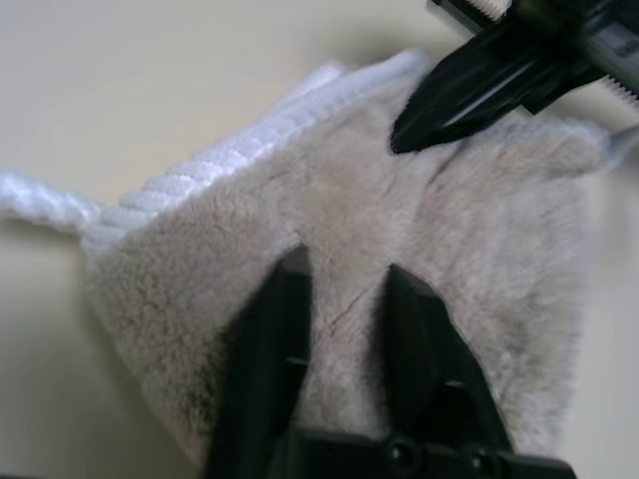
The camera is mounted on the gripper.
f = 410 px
### distance camera pixel (113,476)
In cm, please.
roughly 11.0cm

### How far back from the lens is pixel (381,401)? In cm, please.
roughly 11.0cm

### So is pixel (405,230) further from the camera than 7cm, would you say? Write 1 for yes and 0 for no.
1

### Where along the depth axis is pixel (447,298), counting from the camera? In cm, please.
roughly 13.3cm

### depth check: pixel (513,73) vs pixel (25,321), which is farther
pixel (513,73)

### What's the depth to pixel (278,139)? In cm, please.
roughly 15.5cm

